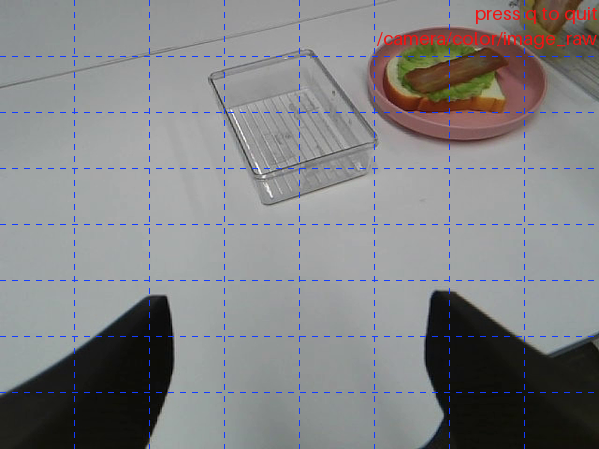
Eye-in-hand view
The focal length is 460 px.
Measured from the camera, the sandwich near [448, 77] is 55.2 centimeters away.
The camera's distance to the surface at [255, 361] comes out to 36.6 centimeters.
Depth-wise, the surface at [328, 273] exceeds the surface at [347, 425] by 8.5 centimeters.
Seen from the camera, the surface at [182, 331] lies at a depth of 38.5 centimeters.
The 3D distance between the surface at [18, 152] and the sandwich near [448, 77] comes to 51.3 centimeters.
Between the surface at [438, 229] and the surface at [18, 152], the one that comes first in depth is the surface at [438, 229].
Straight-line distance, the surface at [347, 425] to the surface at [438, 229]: 20.2 centimeters.
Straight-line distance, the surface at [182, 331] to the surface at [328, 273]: 13.5 centimeters.
